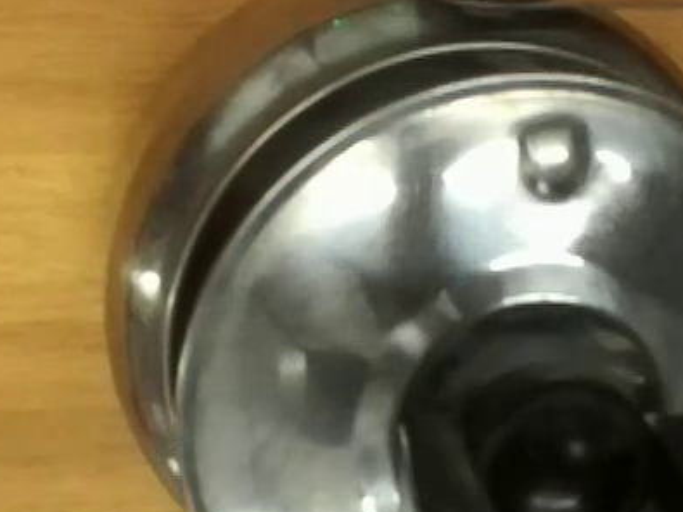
The lid at (422, 234): less than 40 centimetres from camera? Return a boolean.
True
Say which is more distant from the camera: pixel (35, 421) or pixel (239, 426).
pixel (35, 421)
Out of pixel (625, 322) and pixel (73, 452), which one is the farther away?
pixel (73, 452)
How far is pixel (102, 435) from where the picture was taken, in centimeters? Digits only.
27.3
Could you tell me how far apart the lid at (422, 234) and pixel (625, 322) really are, in centimeters? Digits only.
3.1
